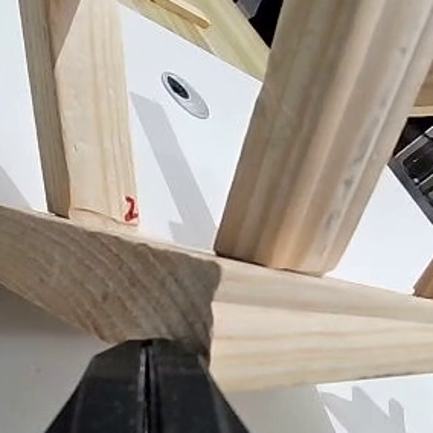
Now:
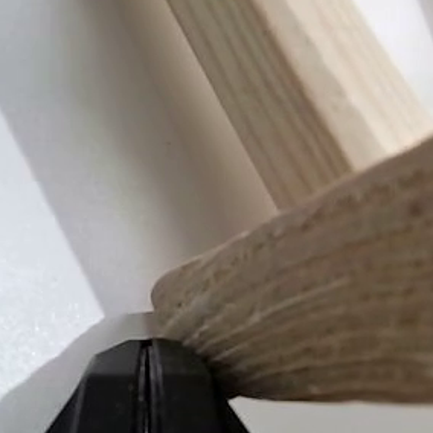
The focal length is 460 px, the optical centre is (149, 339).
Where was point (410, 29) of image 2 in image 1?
[154, 216]
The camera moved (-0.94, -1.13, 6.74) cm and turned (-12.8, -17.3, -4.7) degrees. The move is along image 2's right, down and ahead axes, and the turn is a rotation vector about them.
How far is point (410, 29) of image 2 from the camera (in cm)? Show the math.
Match in image 1: (154, 216)
Lens distortion: small
Without the rotation = (154, 216) rotated by (12.8, 17.3, 4.7) degrees = (322, 92)
Disparity in x = 322 - 410 = -88 px
Pixels from centre = 322 - 149 = 173 px
Depth = (focal length * move right - pixels from centre * move ahead) / disparity = (460 * (-0.94) - 173 * 6.74) / (-88) = (-432.4 - 1166.02) / (-88) = -1598.42 / (-88) = 18.2 cm
